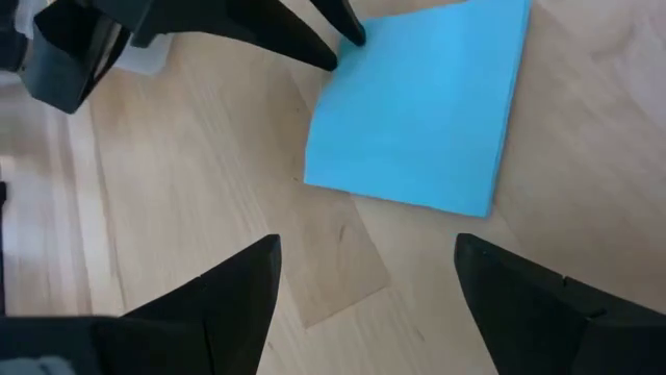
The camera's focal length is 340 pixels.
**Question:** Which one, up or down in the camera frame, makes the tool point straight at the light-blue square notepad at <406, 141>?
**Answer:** up

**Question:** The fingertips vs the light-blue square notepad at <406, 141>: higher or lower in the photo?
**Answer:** lower

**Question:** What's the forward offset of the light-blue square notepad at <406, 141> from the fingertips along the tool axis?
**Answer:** about 31 mm

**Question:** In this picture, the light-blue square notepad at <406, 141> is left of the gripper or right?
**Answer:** right

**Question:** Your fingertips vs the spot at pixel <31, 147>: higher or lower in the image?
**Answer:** lower

